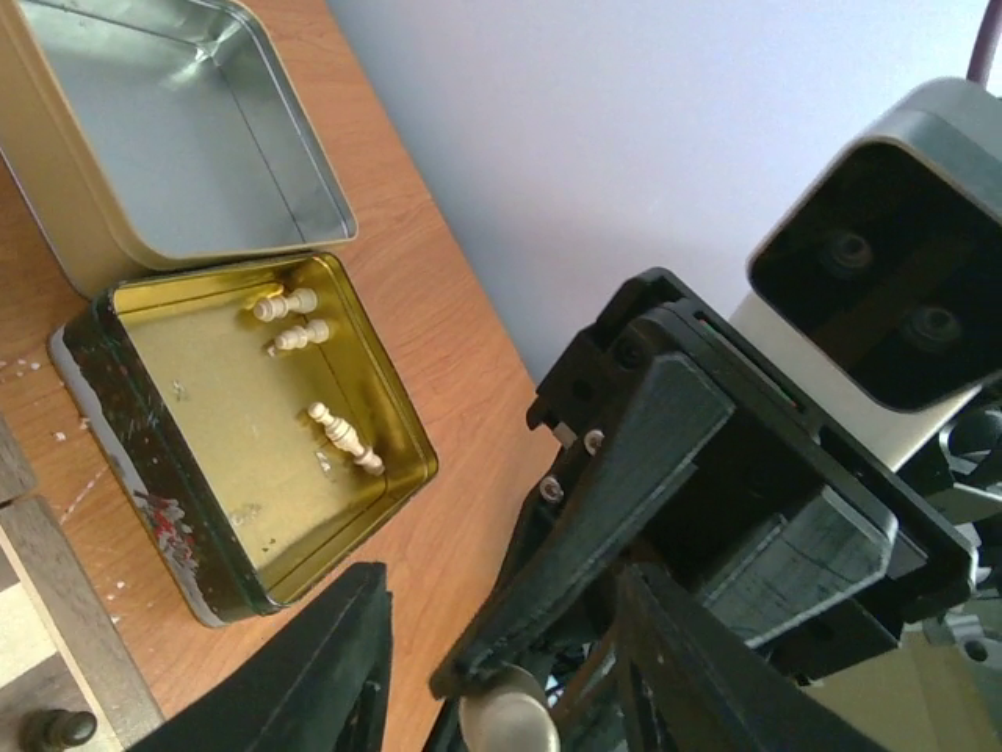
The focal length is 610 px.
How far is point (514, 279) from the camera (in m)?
0.77
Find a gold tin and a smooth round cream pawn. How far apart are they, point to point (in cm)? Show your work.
Gold tin: at (252, 508), depth ~ 34.7 cm
Smooth round cream pawn: at (342, 434), depth ~ 41.1 cm
Difference across the image ~ 5.0 cm
Depth difference = 41.1 - 34.7 = 6.4 cm
Straight-line distance = sqrt(difference across the image**2 + depth difference**2) = sqrt(5.0**2 + 6.4**2) = 8.1 cm
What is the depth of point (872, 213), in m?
0.10
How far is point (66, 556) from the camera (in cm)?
24.2
